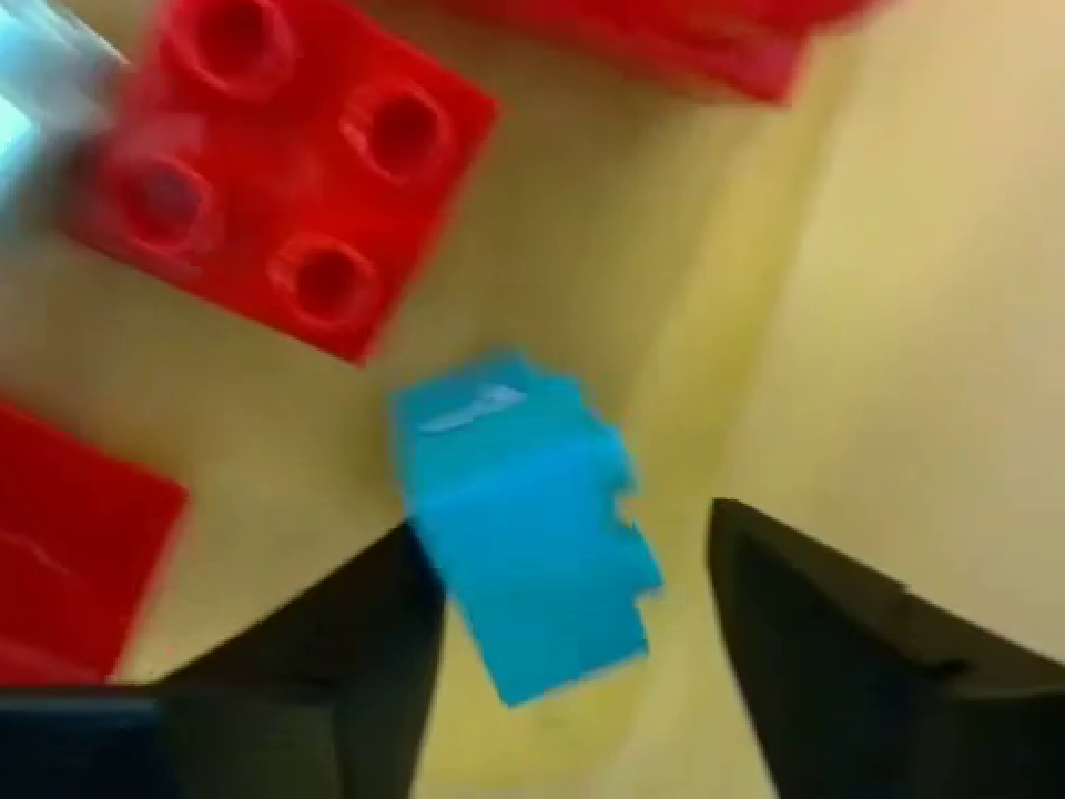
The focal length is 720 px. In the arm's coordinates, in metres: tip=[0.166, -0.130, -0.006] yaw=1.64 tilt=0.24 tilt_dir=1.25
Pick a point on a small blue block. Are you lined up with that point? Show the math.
Small blue block: pixel (526, 533)
Where the gripper would land: (580, 532)
Error right in the picture ≈ -0.014 m
Error up in the picture ≈ 0.018 m
Picture right, in the arm's axes = (cos(yaw), sin(yaw)) = (cos(1.64), sin(1.64)) = (-0.069, 0.998)
Picture up, in the arm's axes = (-sin(yaw), cos(yaw)) = (-0.998, -0.069)
Move = error right * picture right + error up * picture up = -0.014 * (-0.069, 0.998) + 0.018 * (-0.998, -0.069) = (-0.017, -0.015) m
Target = tip + move = (0.166, -0.130) + (-0.017, -0.015) = (0.149, -0.145) m
Length of the move = sqrt((-0.017)^2 + (-0.015)^2) = 0.023 m
Lined up (within 0.02 m)? 0.023 >= 0.02, so no
